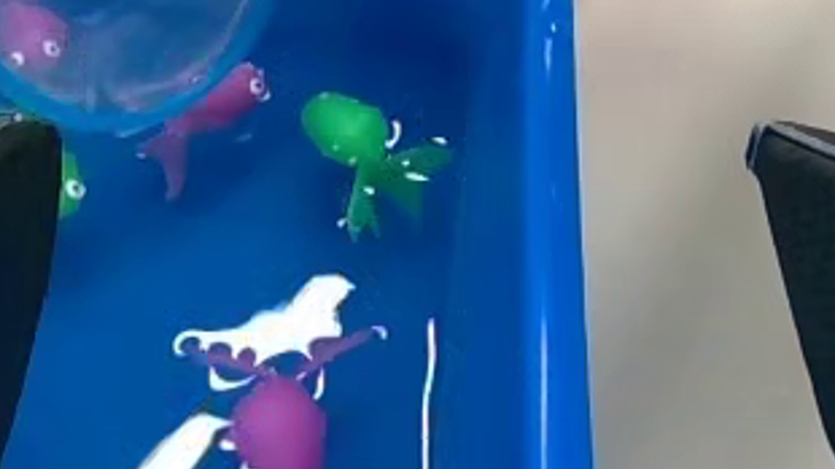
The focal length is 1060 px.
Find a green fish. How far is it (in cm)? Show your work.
Position in the image: (346, 128)
Opposite edges: (361, 102), (408, 214)
Span in pixels = sqrt((408 - 361)^2 + (214 - 102)^2) = 121 px
Real span ≈ 2.9 cm
Distance from the camera = focal length * real span / span in pixels = 1060 * 2.9 / 121 = 25.4 cm
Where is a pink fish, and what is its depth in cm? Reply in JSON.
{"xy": [168, 146], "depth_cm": 24.8}
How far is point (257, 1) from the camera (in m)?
0.230
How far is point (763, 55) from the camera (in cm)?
34.9
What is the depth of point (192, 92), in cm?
22.6
